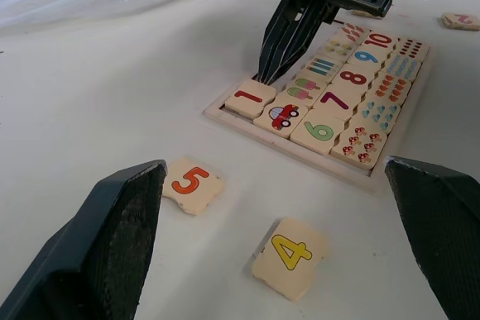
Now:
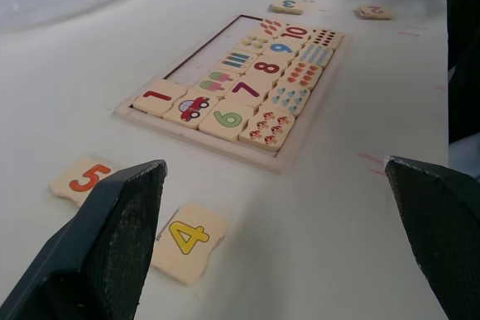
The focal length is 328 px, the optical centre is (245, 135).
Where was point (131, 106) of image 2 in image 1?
[222, 107]
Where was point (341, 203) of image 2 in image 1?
hidden
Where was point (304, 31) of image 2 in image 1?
[389, 40]
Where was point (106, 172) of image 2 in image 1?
[205, 176]
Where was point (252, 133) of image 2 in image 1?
[345, 149]
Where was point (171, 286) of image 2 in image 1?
[278, 300]
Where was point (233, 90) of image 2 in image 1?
[322, 100]
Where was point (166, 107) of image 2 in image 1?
[257, 113]
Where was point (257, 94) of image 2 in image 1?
[346, 107]
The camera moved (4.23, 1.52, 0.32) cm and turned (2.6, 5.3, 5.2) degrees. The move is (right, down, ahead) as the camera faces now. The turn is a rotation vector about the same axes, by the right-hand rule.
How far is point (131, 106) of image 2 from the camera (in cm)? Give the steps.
Same point in image 1: (222, 107)
Lens distortion: small
With the camera's turn undone = (222, 107) rotated by (-2.6, -5.3, -5.2) degrees = (190, 125)
Shift in x = 190 - 131 = 59 px
Pixels from centre = 190 - 245 = -55 px
Depth = (focal length * move right - pixels from centre * move ahead) / shift = (328 * 4.23 - (-55) * 0.32) / 59 = (1387.44 - (-17.6)) / 59 = 1405.04 / 59 = 23.8 cm
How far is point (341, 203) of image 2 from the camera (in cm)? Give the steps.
Same point in image 1: hidden, so can't triangulate
Depth ~ 18.2 cm
